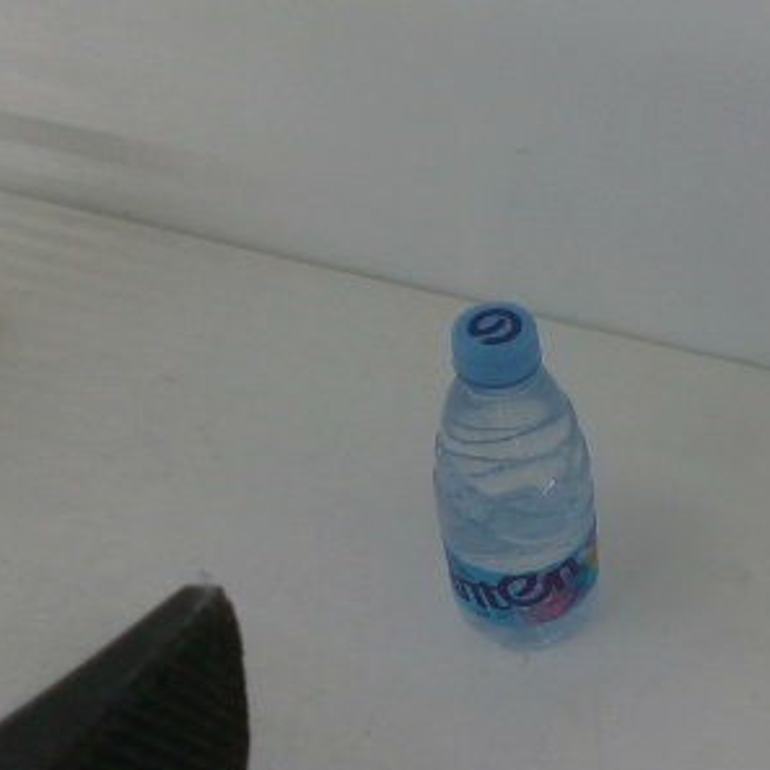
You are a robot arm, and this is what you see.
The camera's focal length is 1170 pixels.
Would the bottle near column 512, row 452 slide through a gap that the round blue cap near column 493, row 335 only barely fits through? no
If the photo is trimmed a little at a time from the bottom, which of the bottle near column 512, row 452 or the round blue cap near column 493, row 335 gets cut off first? the bottle
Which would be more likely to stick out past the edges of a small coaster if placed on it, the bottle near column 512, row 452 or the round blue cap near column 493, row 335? the bottle
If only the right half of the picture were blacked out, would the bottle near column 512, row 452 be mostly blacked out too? yes
